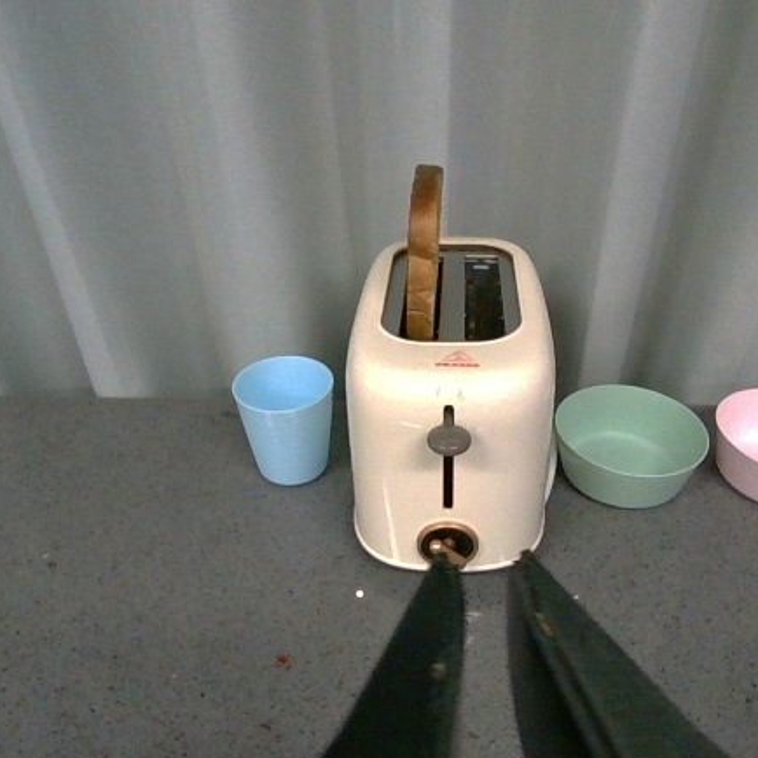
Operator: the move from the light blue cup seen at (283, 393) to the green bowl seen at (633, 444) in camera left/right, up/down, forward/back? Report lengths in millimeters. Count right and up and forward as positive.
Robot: [299, -43, 25]
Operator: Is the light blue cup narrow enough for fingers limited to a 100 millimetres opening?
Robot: Yes.
